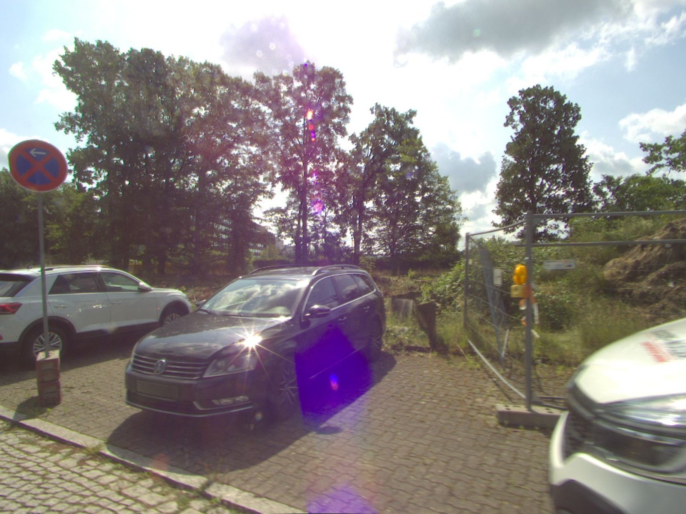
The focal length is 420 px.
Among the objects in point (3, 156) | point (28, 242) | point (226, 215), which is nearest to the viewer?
point (3, 156)

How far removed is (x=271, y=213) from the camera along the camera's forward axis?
53032 millimetres

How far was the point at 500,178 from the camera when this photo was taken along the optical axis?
5124 cm

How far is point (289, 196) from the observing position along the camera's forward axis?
55.6m

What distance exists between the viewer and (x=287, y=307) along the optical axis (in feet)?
21.0

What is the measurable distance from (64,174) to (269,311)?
10.5 ft

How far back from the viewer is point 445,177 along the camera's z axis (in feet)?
161

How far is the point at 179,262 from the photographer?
195 ft

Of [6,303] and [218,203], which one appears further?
[218,203]

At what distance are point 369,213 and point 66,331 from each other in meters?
44.6

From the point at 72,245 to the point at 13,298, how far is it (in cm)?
5448

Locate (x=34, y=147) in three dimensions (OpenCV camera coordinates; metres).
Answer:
(-3.60, -1.23, 4.76)

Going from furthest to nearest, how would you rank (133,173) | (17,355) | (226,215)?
1. (226,215)
2. (133,173)
3. (17,355)

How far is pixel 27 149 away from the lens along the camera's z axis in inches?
185

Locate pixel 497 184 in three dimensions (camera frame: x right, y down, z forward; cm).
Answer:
(1852, -829, 5163)

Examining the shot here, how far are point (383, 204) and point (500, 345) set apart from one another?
5114 centimetres

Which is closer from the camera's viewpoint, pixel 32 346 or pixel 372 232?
pixel 32 346

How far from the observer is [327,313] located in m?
4.95

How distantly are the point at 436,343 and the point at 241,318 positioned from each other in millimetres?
3976

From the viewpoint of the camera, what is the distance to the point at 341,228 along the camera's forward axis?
1939 inches

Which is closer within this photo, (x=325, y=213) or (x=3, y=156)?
(x=3, y=156)

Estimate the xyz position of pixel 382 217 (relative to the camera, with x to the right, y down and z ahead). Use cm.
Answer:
(452, -436, 4842)

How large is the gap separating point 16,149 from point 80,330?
336 centimetres
